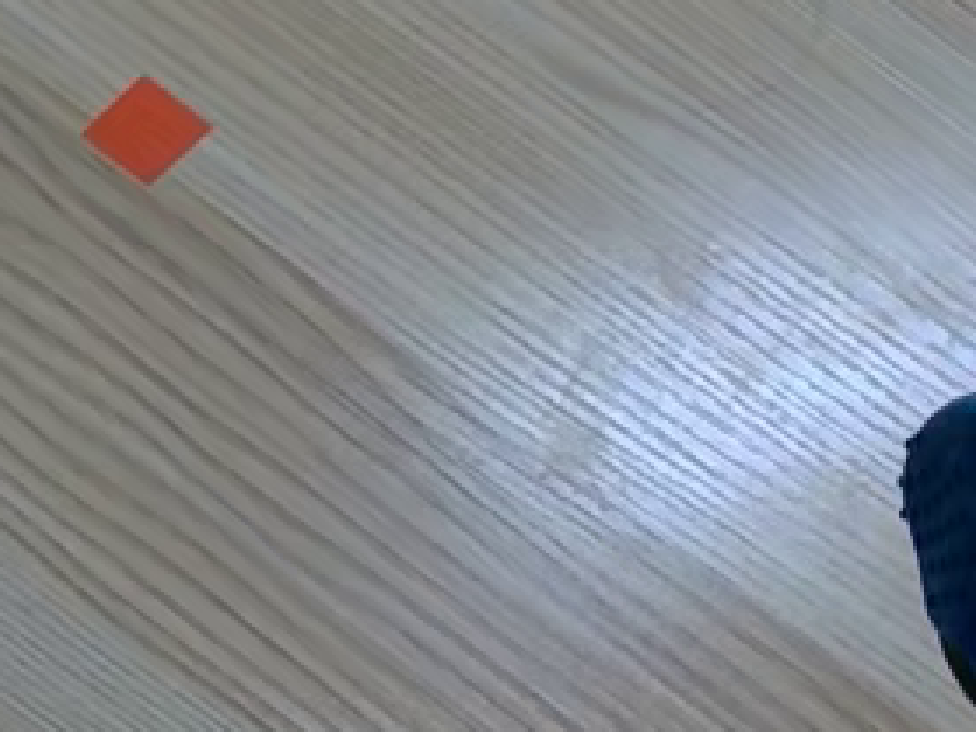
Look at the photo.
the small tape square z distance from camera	30.2 centimeters.
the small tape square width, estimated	2.0 centimeters.
